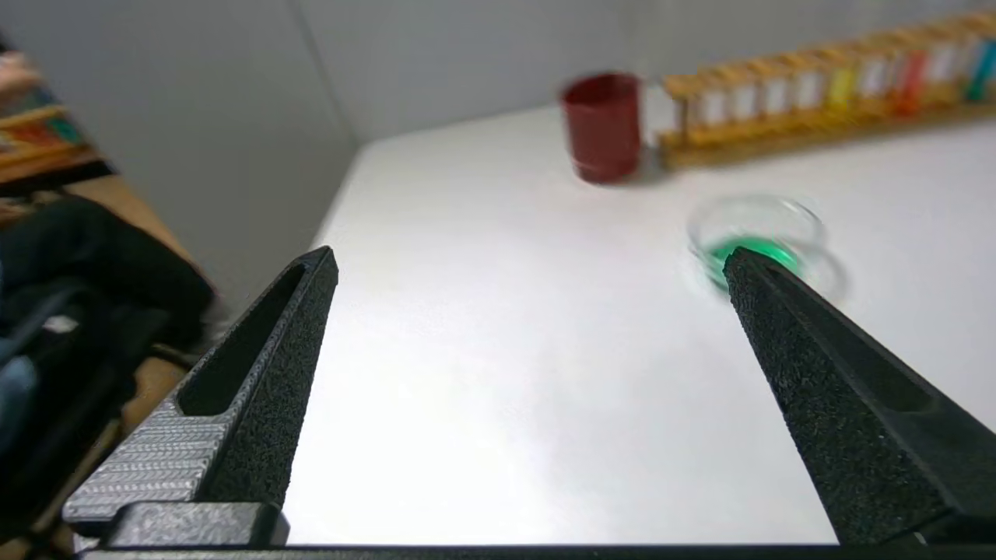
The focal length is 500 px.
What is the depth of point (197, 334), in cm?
136.1
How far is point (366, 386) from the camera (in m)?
0.397
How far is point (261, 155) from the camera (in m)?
0.802
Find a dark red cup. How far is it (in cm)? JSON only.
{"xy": [610, 134], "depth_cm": 48.3}
